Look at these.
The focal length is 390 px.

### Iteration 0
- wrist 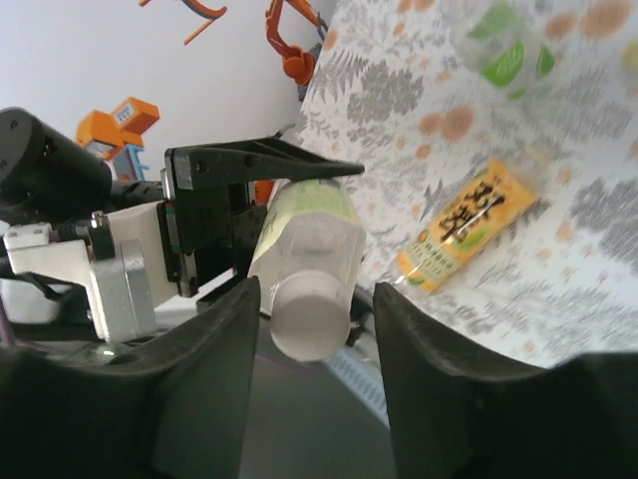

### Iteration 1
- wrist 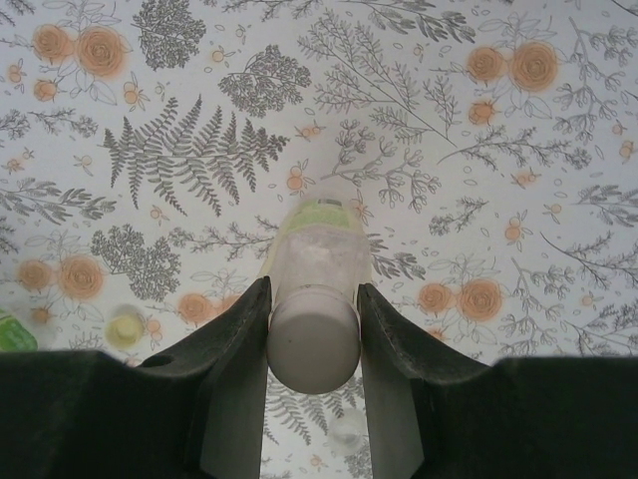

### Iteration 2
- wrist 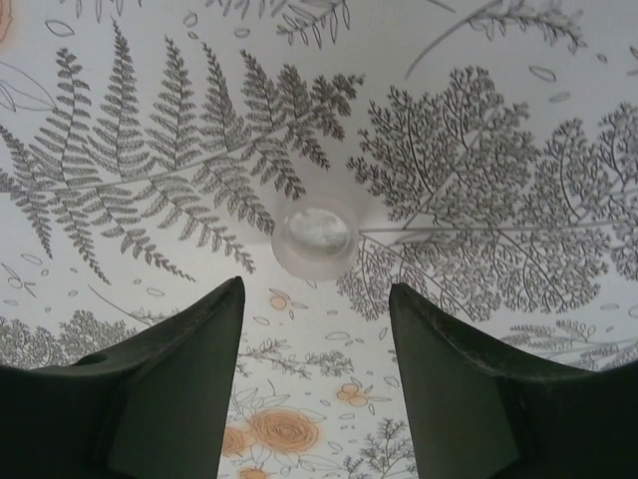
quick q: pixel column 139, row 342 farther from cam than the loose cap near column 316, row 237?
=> No
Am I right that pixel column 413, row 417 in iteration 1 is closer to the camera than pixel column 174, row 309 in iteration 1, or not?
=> Yes
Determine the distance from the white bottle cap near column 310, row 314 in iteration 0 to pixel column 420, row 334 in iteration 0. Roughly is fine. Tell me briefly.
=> Roughly 6 cm.
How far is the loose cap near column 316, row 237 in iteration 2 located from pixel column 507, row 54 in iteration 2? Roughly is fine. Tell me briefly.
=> approx 9 cm
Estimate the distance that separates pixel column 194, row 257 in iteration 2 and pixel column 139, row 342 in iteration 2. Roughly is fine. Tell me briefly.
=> Best guess: 9 cm.
